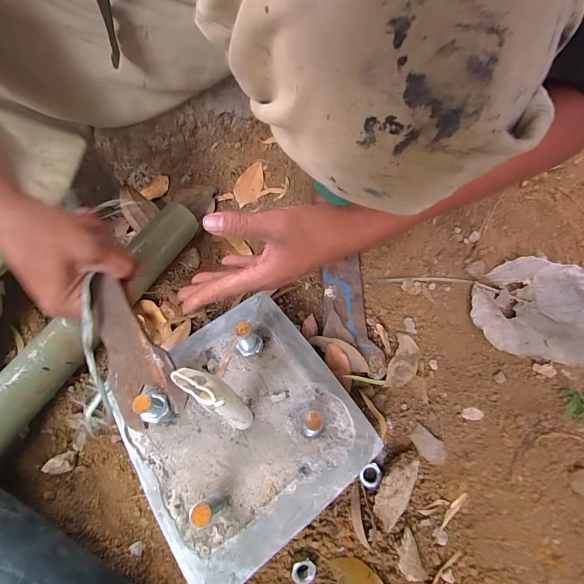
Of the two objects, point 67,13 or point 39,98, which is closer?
point 67,13

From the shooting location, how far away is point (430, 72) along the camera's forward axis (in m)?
0.105

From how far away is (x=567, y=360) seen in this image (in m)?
0.388

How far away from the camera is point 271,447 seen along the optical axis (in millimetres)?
311

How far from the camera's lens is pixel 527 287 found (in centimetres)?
41.0

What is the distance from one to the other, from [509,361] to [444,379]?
8.1cm

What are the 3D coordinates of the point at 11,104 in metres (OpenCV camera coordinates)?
(-0.307, -0.205, 0.370)

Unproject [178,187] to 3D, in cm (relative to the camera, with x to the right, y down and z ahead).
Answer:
(-17.9, -16.4, 53.0)

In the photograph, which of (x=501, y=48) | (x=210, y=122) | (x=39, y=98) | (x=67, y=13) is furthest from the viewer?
(x=210, y=122)

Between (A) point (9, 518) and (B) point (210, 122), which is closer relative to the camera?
(A) point (9, 518)

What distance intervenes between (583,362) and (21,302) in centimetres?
70.9

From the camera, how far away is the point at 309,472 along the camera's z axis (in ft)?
0.982

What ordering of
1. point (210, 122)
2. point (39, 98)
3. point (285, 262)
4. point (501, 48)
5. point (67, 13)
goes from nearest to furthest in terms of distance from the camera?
point (501, 48) → point (285, 262) → point (67, 13) → point (39, 98) → point (210, 122)

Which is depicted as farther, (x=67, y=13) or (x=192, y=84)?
(x=192, y=84)

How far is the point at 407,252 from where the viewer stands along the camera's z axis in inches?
17.71

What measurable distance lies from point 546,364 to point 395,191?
0.383 m

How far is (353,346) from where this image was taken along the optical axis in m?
0.384

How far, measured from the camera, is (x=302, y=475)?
298mm

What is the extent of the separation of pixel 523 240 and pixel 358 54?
1.524ft

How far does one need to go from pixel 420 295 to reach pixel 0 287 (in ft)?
1.677

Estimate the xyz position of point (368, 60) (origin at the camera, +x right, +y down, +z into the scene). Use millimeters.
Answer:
(24, -73, 106)

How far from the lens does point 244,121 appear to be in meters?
0.543

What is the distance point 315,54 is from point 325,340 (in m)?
0.302
